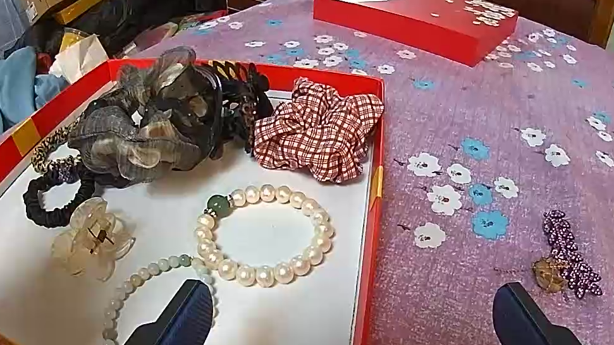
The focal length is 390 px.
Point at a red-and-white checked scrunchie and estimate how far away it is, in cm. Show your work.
Location: (322, 129)
Endpoints: (265, 117), (367, 143)
Span in the image = sqrt((367 - 265)^2 + (143 - 117)^2) = 105 px
Actual span: about 6.5 cm
Depth = focal length * actual span / span in the image = 390 * 6.5 / 105 = 24.1 cm
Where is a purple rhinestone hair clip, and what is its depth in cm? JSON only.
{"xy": [570, 258], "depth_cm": 20.8}
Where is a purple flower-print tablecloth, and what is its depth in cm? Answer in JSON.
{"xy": [580, 146], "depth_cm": 31.0}
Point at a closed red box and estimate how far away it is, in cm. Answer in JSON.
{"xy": [411, 17], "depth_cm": 43.9}
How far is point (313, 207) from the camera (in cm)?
21.4
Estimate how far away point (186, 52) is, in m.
0.227
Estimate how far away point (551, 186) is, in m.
0.262
